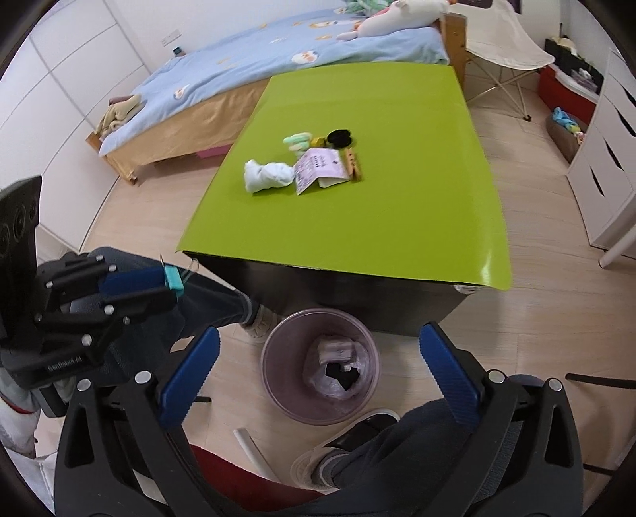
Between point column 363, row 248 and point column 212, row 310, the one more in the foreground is point column 363, row 248.
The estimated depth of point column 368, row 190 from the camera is 29.4 cm.
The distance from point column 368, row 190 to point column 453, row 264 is 13.7 cm.
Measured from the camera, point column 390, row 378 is 52.1 cm away.
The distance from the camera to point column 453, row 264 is 22.6 cm.
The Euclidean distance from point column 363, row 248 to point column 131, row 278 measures 22.2 cm.
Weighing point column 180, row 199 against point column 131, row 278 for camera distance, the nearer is point column 131, row 278.
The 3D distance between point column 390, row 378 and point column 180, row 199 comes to 115.9 cm.
